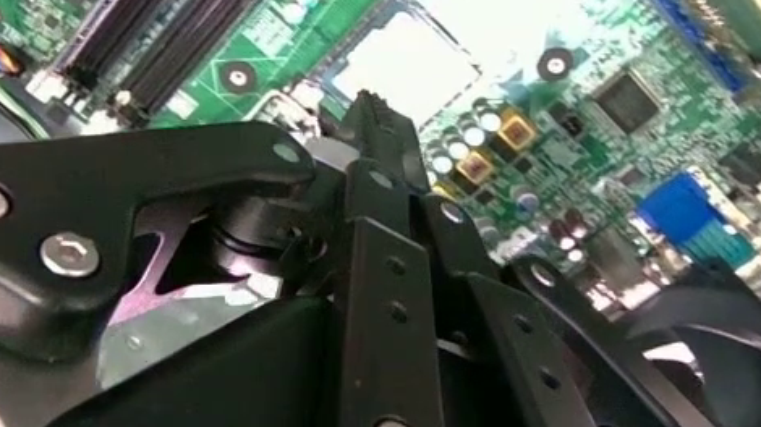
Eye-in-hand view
How much distance separates the camera from the chip at column 625, row 101? Roughly is fine.
I'd say 0.22 metres.

